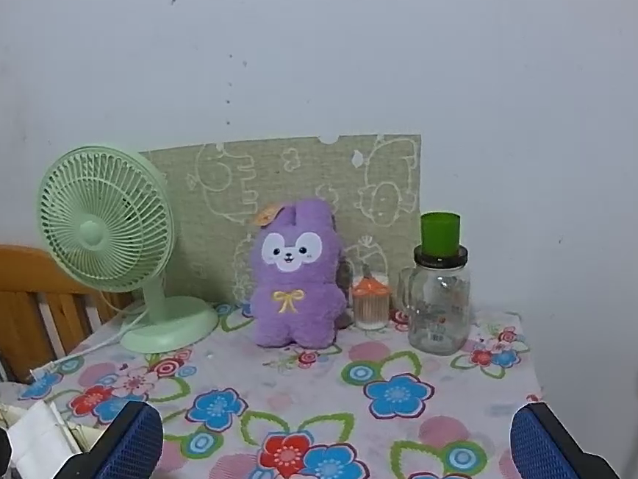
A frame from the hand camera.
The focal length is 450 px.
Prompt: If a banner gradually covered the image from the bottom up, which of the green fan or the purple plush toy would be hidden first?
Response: the purple plush toy

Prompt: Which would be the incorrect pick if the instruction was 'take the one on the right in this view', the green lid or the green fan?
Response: the green fan

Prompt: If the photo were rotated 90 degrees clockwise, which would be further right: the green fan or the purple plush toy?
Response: the green fan

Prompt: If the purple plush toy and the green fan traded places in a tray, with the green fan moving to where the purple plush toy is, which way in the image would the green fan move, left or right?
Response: right

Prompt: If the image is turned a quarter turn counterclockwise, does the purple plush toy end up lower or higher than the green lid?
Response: lower

